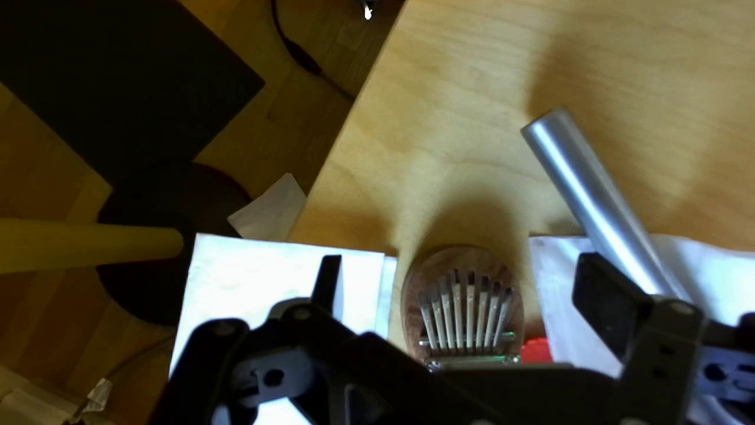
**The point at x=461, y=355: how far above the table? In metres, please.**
about 0.021m

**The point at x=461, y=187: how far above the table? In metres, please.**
about 0.000m

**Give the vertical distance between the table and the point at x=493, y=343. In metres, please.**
about 0.019m

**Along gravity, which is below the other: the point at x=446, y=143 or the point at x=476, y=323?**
the point at x=446, y=143

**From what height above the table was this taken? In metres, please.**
about 0.199m

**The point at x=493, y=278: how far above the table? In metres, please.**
about 0.021m

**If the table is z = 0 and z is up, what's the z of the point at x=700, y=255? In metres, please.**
about 0.018m

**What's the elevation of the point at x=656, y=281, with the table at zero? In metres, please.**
about 0.020m

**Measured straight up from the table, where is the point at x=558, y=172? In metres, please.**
about 0.016m

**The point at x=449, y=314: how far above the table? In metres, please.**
about 0.023m

